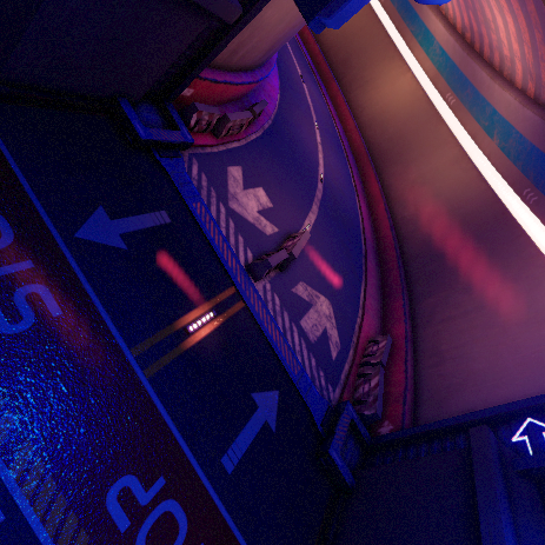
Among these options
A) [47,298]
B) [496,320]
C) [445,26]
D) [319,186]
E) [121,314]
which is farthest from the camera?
[445,26]

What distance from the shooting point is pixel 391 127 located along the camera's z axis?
3457 cm

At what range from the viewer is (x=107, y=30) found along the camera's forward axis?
765 centimetres

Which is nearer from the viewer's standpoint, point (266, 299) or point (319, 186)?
point (266, 299)

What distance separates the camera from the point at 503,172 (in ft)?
76.9

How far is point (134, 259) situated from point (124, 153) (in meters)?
3.21

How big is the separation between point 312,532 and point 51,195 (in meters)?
9.44

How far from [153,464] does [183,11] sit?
9.38 meters

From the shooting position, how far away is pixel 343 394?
12.9 metres

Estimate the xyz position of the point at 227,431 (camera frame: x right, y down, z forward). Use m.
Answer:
(-0.99, 3.48, 8.24)

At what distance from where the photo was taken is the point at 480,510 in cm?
741

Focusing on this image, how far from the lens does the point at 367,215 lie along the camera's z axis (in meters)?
28.6

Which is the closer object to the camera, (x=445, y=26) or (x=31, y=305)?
(x=31, y=305)

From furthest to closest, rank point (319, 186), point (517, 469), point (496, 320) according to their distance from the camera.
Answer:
point (319, 186) → point (496, 320) → point (517, 469)

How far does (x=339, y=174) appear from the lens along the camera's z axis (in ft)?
92.1

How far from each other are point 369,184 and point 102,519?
30.8 metres

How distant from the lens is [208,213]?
37.6 feet

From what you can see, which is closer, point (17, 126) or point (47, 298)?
point (47, 298)

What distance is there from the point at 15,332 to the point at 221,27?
9.27 m

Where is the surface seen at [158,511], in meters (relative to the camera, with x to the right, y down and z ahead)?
(-1.91, 3.99, 6.25)

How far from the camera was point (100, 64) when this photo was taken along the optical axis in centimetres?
842

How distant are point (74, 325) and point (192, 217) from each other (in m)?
5.11

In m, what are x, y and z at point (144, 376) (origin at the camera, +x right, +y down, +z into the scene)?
(-2.48, 1.99, 7.19)
